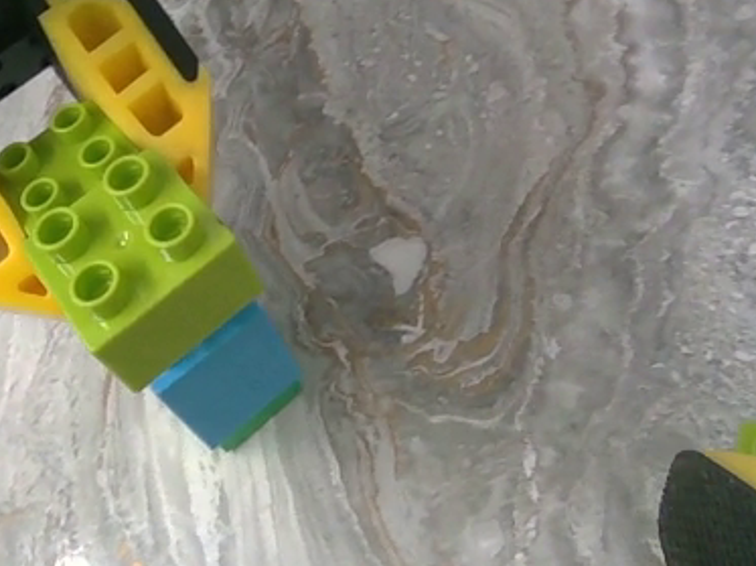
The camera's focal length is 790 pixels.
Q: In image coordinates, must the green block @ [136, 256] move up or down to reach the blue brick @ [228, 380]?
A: down
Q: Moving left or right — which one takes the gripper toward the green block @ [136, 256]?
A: left
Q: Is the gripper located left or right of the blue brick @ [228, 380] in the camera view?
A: right
